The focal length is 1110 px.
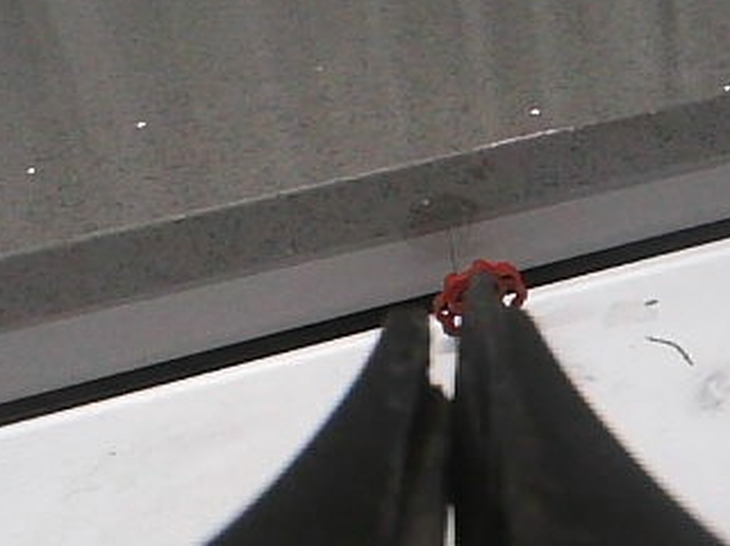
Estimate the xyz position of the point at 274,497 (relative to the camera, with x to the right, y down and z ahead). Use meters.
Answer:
(-0.006, 0.016, 0.084)

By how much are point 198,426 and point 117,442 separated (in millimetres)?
42

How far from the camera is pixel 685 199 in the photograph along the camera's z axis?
64.5 centimetres

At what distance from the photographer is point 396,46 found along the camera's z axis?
2.550ft

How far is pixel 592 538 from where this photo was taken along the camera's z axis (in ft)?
0.25

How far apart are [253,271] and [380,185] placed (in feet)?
0.28

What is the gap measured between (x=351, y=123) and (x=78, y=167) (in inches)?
6.50

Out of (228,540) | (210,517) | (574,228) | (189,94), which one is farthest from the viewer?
(189,94)

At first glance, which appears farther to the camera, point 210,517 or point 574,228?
point 574,228

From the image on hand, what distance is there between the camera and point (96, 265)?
1.975 feet

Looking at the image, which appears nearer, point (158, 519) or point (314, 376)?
point (158, 519)

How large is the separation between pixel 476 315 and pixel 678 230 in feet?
1.86

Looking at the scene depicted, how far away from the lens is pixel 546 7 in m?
0.80

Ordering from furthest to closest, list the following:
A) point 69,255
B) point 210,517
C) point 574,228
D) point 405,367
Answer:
point 574,228
point 69,255
point 210,517
point 405,367

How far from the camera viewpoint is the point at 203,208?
60.0 centimetres

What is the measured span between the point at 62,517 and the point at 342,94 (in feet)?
0.99

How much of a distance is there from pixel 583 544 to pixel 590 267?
0.59 metres

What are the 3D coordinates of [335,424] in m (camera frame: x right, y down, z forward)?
(-0.002, 0.013, 0.097)

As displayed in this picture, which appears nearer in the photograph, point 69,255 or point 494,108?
point 69,255

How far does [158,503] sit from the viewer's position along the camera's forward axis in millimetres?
551

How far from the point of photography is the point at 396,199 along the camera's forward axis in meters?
0.61

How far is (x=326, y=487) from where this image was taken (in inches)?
3.37

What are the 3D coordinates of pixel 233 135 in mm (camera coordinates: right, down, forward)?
(-80, -84, 685)
